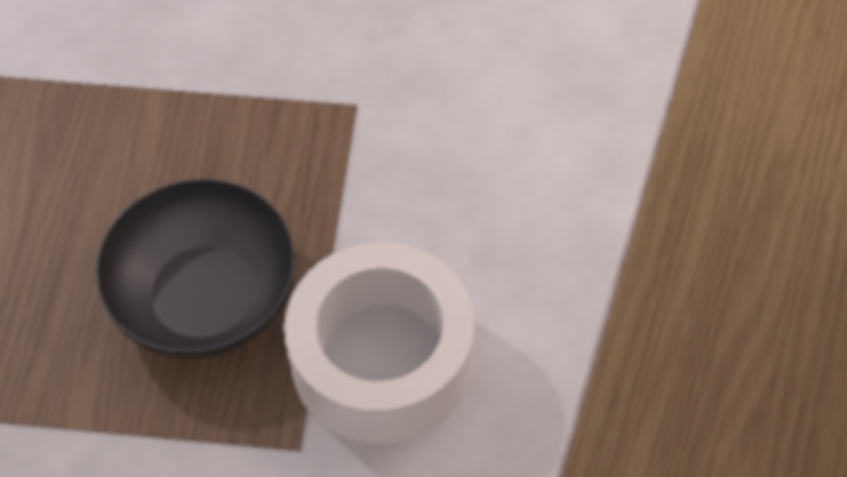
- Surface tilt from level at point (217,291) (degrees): 0 deg
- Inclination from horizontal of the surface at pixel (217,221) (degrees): 38 deg
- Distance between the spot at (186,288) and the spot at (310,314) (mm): 105 millimetres
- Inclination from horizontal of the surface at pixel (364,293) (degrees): 90 deg
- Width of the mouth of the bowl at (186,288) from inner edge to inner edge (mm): 120 millimetres
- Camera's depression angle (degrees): 59 deg
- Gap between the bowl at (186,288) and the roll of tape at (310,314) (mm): 7 millimetres
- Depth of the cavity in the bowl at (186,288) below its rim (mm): 37 millimetres
